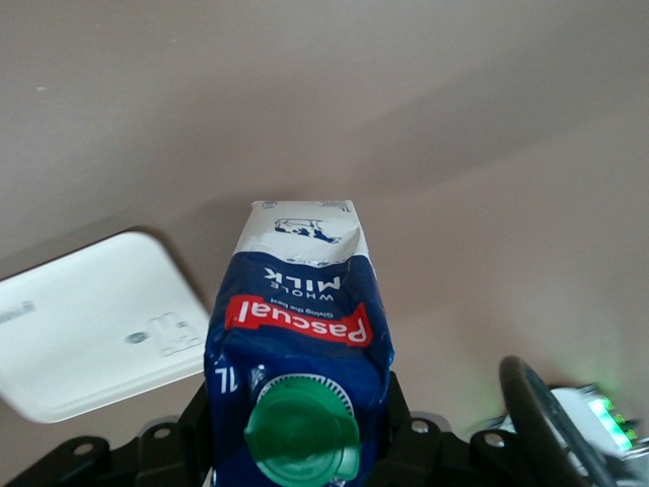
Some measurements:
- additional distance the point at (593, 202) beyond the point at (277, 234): 26.7 centimetres.
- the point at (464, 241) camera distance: 48.9 centimetres.
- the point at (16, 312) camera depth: 47.3 centimetres.
